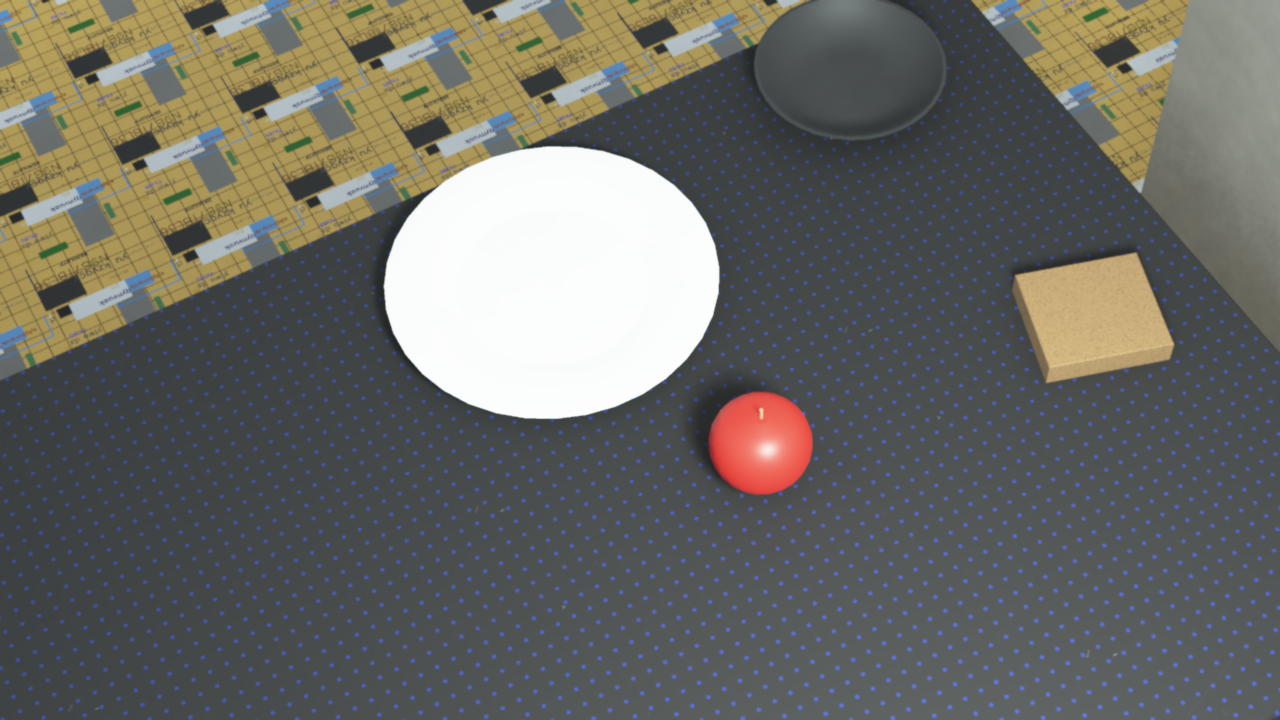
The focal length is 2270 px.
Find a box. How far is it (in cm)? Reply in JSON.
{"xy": [1092, 317], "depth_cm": 168.4}
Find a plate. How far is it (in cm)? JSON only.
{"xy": [551, 282], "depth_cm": 173.8}
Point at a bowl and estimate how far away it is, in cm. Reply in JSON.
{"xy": [850, 68], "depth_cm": 184.9}
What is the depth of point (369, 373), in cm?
170.1
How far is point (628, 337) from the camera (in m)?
1.706
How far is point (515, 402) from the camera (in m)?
1.667
